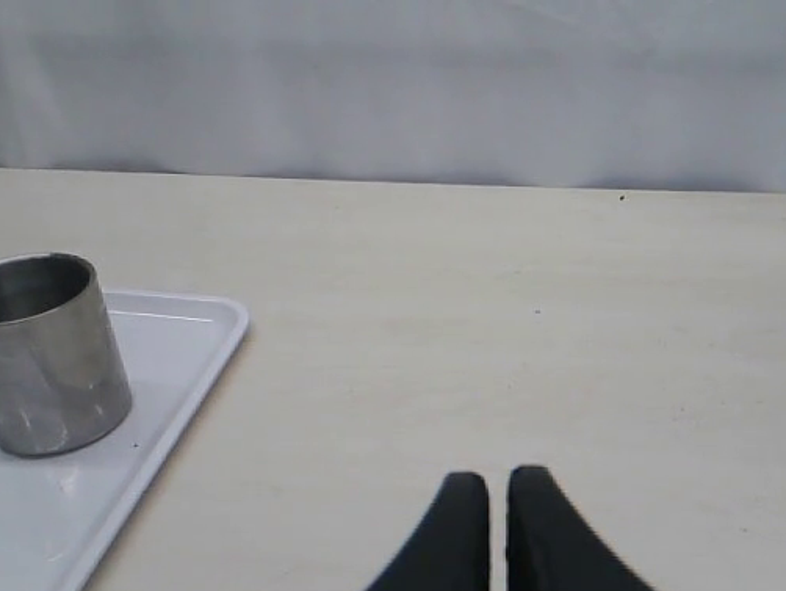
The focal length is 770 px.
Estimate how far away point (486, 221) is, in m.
0.628
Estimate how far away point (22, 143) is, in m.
0.700
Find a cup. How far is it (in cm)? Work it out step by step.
Location: (39, 356)
Edges: (13, 258), (68, 451)
Size in pixels = √((68 − 13)² + (451 − 258)²) = 201 px
Real size ≈ 10.4 cm
Depth = focal length × real size / size in pixels = 770 × 10.4 / 201 = 39.8 cm
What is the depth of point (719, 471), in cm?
39.8
